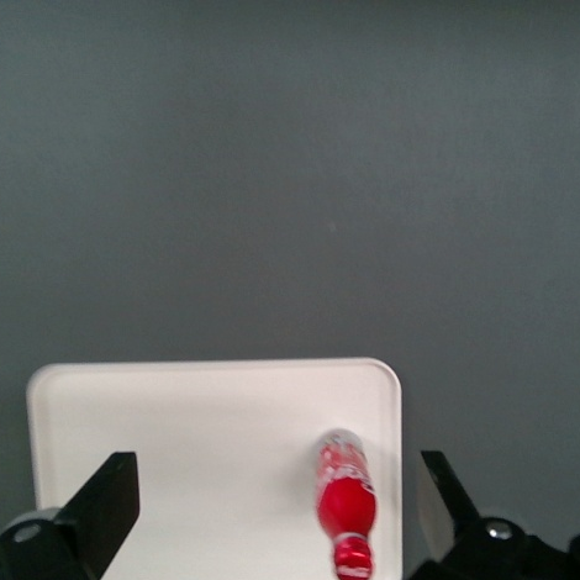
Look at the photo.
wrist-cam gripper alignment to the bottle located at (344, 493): 4.2 cm right, 12.8 cm down
